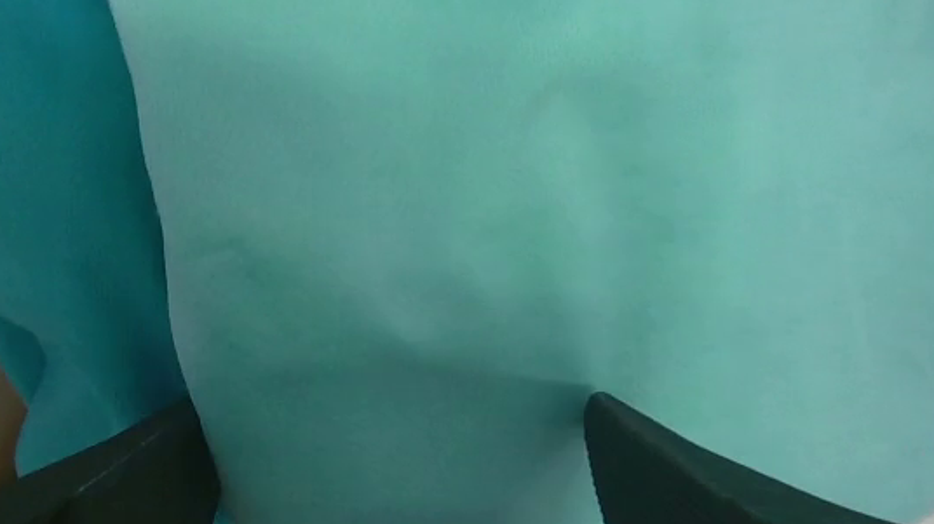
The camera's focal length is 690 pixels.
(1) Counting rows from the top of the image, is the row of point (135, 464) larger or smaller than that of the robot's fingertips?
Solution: larger
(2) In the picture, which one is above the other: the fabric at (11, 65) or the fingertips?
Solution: the fabric at (11, 65)
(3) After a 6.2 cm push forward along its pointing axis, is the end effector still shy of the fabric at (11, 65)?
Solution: no
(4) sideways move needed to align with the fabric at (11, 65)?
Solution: 6.8 cm to the left
